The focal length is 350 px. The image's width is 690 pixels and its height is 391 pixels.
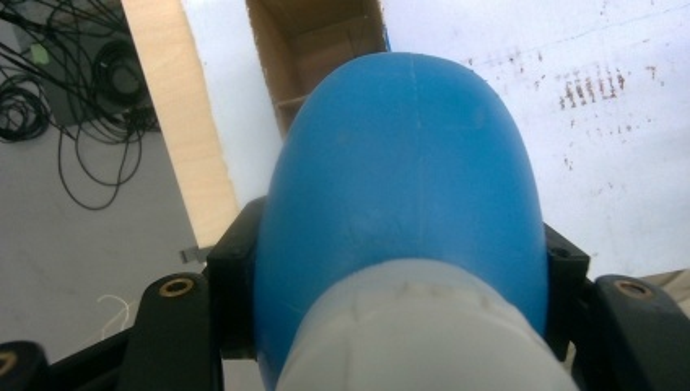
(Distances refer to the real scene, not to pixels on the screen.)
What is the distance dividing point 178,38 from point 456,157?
1.640ft

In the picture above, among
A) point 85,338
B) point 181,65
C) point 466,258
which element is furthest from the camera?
point 85,338

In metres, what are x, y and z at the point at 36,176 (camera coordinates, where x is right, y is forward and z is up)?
(-1.080, 1.225, 0.067)

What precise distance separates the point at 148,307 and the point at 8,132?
1586mm

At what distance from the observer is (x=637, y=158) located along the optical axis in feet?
1.355

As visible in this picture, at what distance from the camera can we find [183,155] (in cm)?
48.7

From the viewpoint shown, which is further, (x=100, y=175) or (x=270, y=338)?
(x=100, y=175)

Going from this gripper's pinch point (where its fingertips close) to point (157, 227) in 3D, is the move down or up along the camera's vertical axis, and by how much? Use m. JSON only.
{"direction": "down", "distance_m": 0.101}

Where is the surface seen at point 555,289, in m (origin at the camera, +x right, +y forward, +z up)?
(0.046, 0.077, -0.020)

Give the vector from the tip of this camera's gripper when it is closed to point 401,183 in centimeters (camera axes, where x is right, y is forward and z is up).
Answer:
(0.1, -4.5, 1.0)

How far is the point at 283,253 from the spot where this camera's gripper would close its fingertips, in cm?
4.7

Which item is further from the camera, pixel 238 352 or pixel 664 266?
pixel 664 266

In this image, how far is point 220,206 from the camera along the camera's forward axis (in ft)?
1.618

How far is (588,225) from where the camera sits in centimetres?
43.0

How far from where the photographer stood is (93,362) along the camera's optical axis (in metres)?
0.065

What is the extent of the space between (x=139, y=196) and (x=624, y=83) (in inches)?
51.54

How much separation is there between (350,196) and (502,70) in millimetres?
417

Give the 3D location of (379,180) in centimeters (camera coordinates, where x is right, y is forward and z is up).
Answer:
(0.7, 6.9, 0.3)

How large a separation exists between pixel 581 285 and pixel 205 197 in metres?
0.485

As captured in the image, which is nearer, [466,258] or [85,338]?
[466,258]

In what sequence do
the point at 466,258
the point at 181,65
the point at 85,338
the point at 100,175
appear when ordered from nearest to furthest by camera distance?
the point at 466,258 < the point at 181,65 < the point at 100,175 < the point at 85,338

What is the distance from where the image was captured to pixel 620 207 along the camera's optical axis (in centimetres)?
42.3

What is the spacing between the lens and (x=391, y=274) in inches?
2.42

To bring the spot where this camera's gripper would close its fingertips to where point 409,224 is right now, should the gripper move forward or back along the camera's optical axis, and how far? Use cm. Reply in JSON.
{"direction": "back", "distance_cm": 4.7}

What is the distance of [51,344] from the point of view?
133.2cm

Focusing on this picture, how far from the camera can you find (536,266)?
0.237 feet
